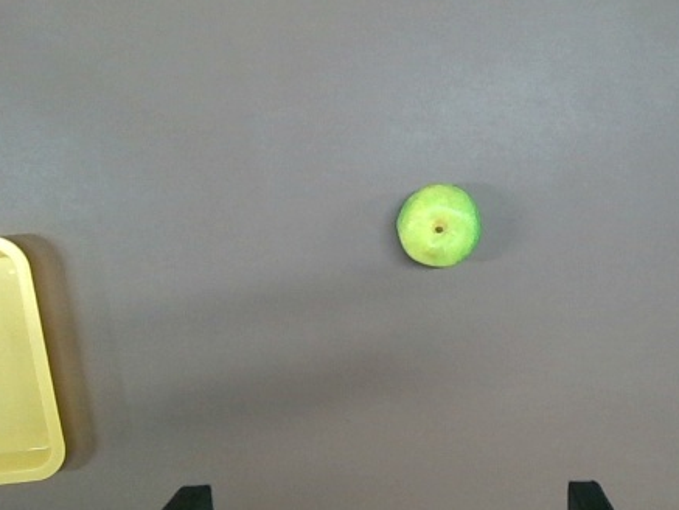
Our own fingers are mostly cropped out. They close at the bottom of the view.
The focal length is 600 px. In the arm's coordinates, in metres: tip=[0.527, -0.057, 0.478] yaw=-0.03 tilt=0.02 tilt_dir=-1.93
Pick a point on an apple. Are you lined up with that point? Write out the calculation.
Apple: pixel (438, 226)
Where the gripper would land: (419, 270)
Offset right in the picture ≈ 0.019 m
Offset up in the picture ≈ 0.051 m
Picture right, in the arm's axes = (cos(yaw), sin(yaw)) = (cos(-0.03), sin(-0.03)) = (1.000, -0.030)
Picture up, in the arm's axes = (-sin(yaw), cos(yaw)) = (0.030, 1.000)
Move = offset right × picture right + offset up × picture up = 0.019 × (1.000, -0.030) + 0.051 × (0.030, 1.000) = (0.021, 0.050) m
Goal = tip + move = (0.527, -0.057) + (0.021, 0.050) = (0.548, -0.007) m
Distance to move = √(0.021² + 0.050²) = 0.054 m
Lined up (within 0.02 m)? 0.054 ≥ 0.02, so no
